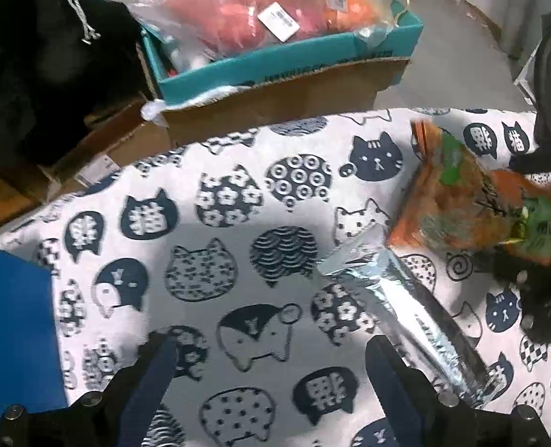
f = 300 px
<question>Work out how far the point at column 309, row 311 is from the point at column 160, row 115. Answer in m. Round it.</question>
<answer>Approx. 0.27 m.</answer>
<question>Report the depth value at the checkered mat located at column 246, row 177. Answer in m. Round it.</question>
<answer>No checkered mat in view, so I can't say.</answer>
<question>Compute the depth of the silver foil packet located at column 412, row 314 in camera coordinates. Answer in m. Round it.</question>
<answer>Approx. 0.15 m.</answer>
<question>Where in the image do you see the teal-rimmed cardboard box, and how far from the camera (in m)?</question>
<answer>column 285, row 66, 0.30 m</answer>
